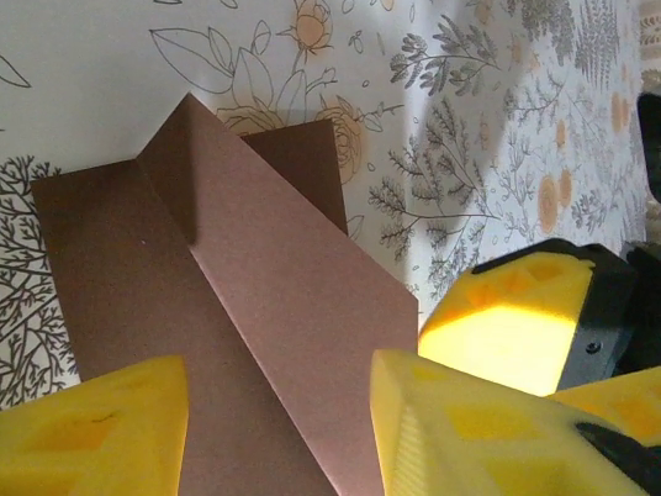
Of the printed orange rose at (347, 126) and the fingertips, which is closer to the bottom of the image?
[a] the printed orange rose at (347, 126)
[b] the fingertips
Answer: b
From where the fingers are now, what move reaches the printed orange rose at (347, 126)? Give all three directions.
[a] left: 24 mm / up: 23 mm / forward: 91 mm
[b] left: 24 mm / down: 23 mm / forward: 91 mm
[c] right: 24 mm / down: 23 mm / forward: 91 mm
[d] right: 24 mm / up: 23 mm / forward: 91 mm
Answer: d
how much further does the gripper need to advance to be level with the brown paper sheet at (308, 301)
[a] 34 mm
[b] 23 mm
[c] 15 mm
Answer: a
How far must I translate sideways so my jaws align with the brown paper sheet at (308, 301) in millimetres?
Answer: Right: 8 mm.
